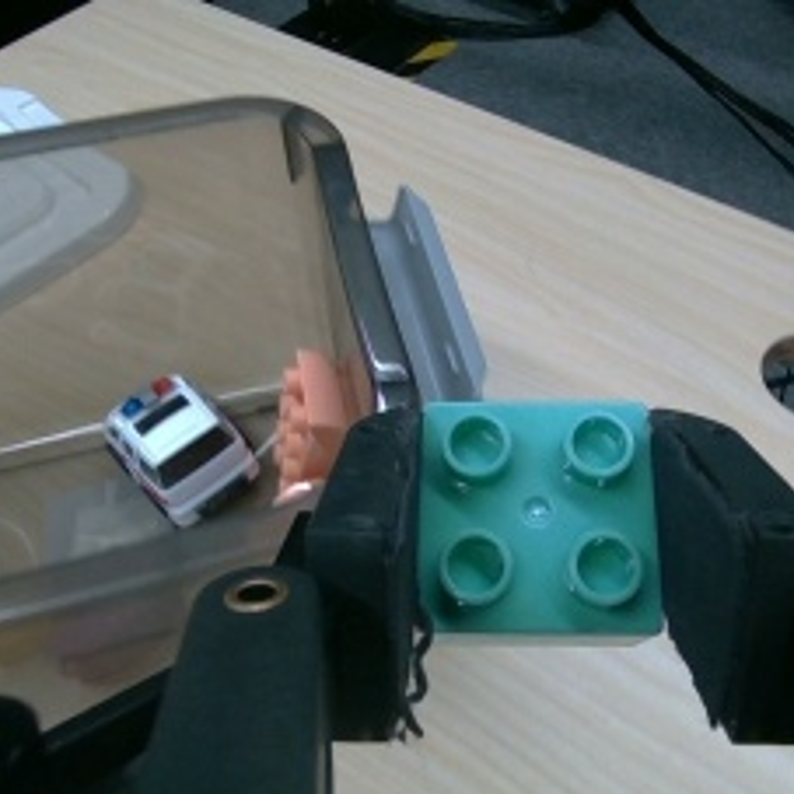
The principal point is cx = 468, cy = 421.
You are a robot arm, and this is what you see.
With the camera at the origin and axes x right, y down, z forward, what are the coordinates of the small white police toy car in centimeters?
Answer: (-10.5, 0.7, 27.4)
